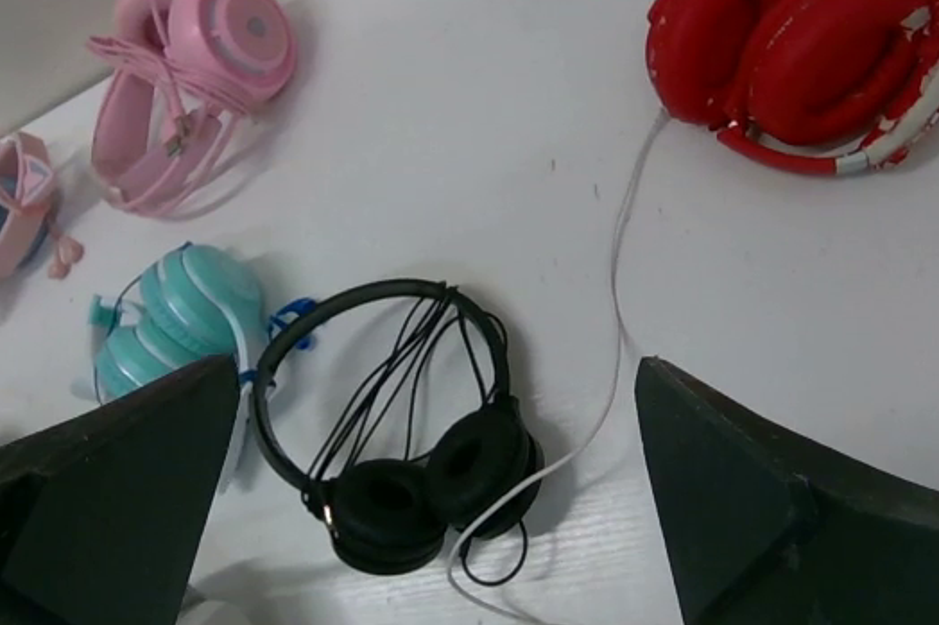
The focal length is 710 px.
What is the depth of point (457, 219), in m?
0.49
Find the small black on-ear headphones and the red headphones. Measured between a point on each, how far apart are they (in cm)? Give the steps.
Small black on-ear headphones: at (386, 511), depth ~ 38.4 cm
Red headphones: at (821, 65), depth ~ 35.2 cm
Difference across the image ~ 32.4 cm
Depth difference = 38.4 - 35.2 = 3.2 cm
Total distance = sqrt(difference across the image**2 + depth difference**2) = sqrt(32.4**2 + 3.2**2) = 32.6 cm
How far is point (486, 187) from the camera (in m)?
0.48
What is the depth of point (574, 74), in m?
0.48
